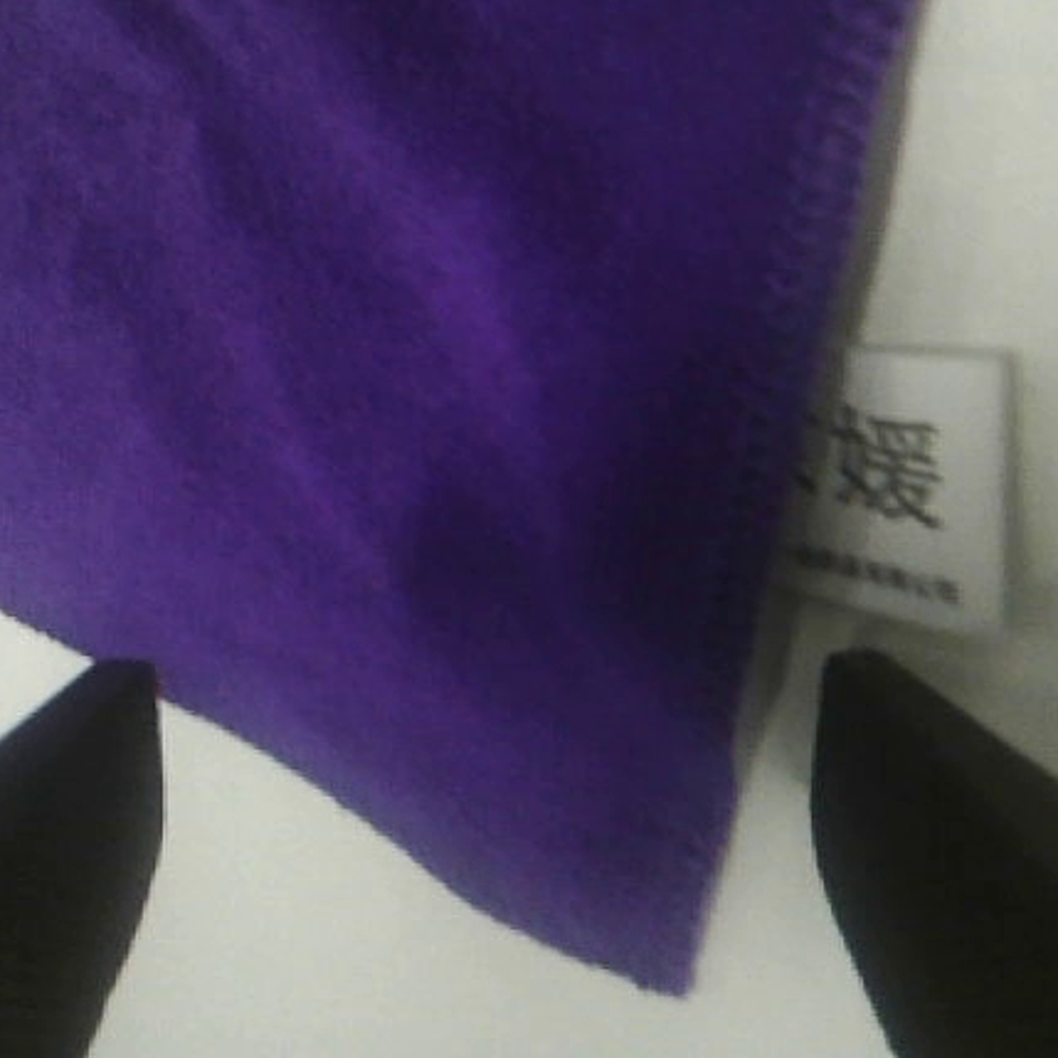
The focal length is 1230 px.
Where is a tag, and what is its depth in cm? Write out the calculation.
Pixel: (898, 526)
Edges: (798, 484), (1008, 492)
Size in pixels = √((1008 − 798)² + (492 − 484)²) = 210 px
True size ≈ 1.6 cm
Depth = focal length × true size ÷ size in pixels = 1230 × 1.6 ÷ 210 = 9.4 cm
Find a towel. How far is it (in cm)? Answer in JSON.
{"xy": [297, 279], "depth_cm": 12.3}
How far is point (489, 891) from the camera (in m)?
0.141
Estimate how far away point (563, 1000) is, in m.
0.143
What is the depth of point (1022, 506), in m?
0.097
